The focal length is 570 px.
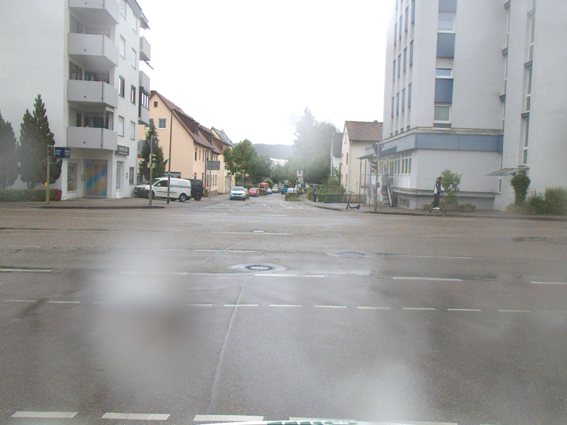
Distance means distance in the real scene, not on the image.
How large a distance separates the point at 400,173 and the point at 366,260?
29.7m

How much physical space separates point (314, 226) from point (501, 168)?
59.0 ft

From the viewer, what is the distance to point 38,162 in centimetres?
3247

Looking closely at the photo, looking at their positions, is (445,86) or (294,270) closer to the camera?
(294,270)

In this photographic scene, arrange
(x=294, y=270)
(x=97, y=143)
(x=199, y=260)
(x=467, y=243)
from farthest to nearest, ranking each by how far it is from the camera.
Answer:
(x=97, y=143) > (x=467, y=243) > (x=199, y=260) > (x=294, y=270)

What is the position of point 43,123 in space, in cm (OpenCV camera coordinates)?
(-1398, -493, 3328)

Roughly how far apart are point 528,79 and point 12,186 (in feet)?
103

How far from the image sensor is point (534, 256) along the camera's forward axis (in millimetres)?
16003

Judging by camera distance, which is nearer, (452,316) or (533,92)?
(452,316)

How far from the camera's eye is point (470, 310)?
28.8 ft

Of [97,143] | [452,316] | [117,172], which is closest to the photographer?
[452,316]

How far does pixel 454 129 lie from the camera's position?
37.2m

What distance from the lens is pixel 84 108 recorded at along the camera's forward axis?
3892cm

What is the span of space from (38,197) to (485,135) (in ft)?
90.8

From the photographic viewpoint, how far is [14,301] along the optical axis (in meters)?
9.15

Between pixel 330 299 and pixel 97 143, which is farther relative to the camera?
pixel 97 143

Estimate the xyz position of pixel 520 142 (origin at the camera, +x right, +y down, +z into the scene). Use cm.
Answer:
(1390, -394, 3363)

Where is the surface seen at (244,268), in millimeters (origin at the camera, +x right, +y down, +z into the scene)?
(-883, 1220, 12935)

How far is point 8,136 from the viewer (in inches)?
1239

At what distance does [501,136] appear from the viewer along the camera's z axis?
120ft

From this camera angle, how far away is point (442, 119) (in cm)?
3744

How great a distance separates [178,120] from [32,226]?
45106 millimetres

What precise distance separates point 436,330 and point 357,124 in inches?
2820
